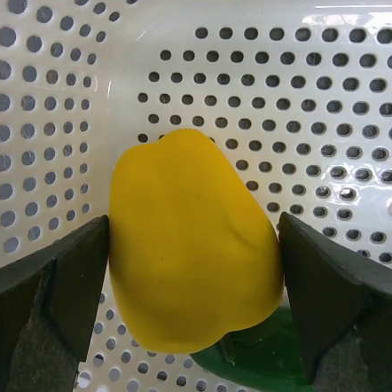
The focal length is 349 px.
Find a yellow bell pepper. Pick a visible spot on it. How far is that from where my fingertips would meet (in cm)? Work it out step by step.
Where the fingertips would meet: at (194, 223), depth ≈ 14.9 cm
Yellow bell pepper: at (189, 260), depth ≈ 13.4 cm
Ahead = object depth − fingertip depth = 13.4 − 14.9 = -1.5 cm
Right of the fingertips ≈ -0.2 cm
Down from the fingertips ≈ 1.2 cm
Total distance = √(ahead² + right² + down²) = √((-1.5)² + (-0.2)² + 1.2²) = 1.9 cm
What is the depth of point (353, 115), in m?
0.16
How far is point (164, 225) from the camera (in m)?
0.14
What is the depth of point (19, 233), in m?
0.14
